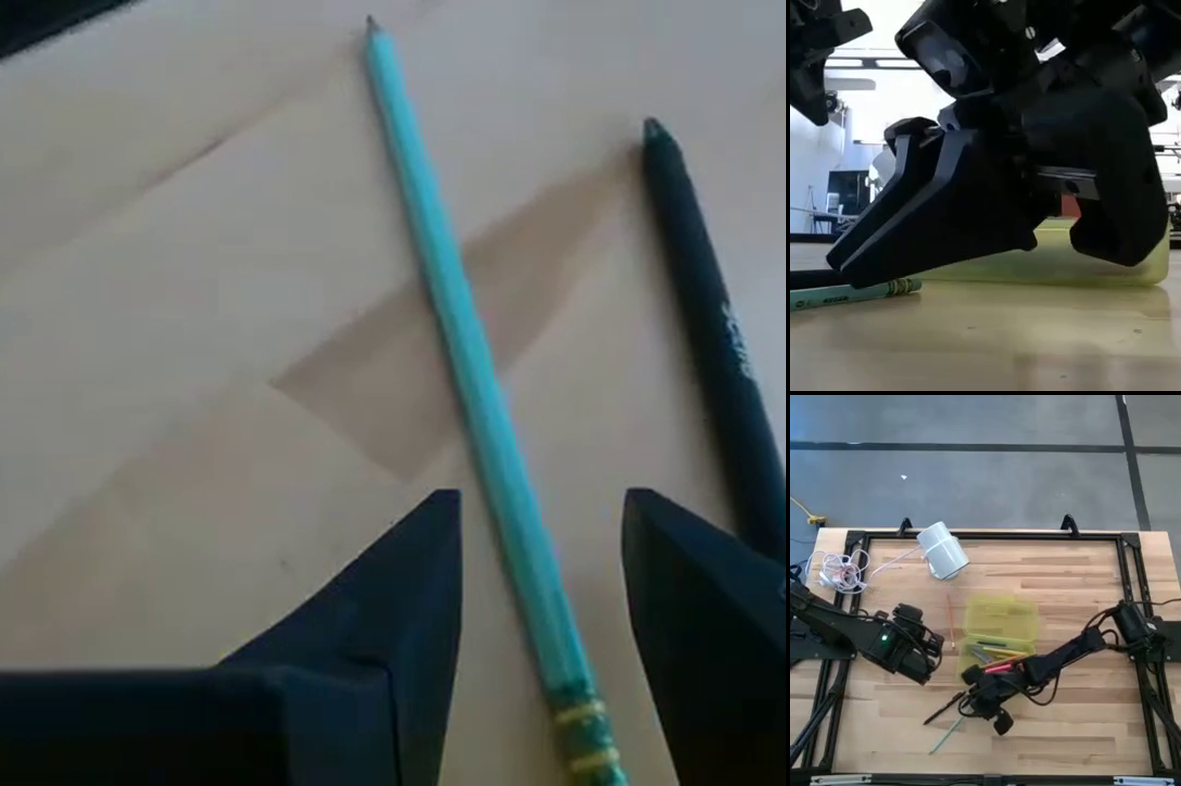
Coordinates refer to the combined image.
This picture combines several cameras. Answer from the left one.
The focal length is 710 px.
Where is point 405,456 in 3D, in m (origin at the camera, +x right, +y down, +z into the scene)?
(0.002, 0.011, 0.118)

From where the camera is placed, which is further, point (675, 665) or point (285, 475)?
point (285, 475)

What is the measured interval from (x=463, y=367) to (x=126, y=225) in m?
0.068

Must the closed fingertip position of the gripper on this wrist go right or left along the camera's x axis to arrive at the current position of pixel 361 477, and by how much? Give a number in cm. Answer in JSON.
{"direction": "left", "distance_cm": 2.8}

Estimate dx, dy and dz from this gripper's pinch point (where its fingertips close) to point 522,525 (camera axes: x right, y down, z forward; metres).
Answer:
(-0.003, 0.002, 0.004)

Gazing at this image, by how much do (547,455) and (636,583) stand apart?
34 millimetres

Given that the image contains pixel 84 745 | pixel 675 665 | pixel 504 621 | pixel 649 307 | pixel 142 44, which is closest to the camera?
pixel 84 745

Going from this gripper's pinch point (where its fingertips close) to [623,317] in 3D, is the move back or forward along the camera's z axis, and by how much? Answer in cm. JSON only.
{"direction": "forward", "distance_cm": 3.0}

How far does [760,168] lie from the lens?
0.165 meters

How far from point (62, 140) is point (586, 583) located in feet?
0.424

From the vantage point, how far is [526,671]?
0.102m

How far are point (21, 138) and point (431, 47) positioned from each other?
3.68 inches

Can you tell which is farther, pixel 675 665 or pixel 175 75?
pixel 175 75

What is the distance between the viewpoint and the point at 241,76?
0.161 metres

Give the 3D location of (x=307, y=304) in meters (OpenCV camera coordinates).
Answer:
(-0.015, -0.016, 0.132)

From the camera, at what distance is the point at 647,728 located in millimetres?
99

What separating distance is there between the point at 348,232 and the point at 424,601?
3.48 inches

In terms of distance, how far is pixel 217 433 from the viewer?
0.118 meters

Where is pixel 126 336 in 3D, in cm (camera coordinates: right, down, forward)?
(-4.4, -0.9, 12.5)

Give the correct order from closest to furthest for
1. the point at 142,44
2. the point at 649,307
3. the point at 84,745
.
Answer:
the point at 84,745 < the point at 649,307 < the point at 142,44

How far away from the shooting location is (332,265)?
0.137m

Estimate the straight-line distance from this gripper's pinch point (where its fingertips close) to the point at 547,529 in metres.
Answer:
0.008

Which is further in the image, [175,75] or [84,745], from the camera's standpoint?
[175,75]

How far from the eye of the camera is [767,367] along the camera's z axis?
13.4 cm

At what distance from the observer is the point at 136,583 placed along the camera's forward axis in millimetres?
105

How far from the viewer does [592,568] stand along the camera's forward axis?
0.364 feet
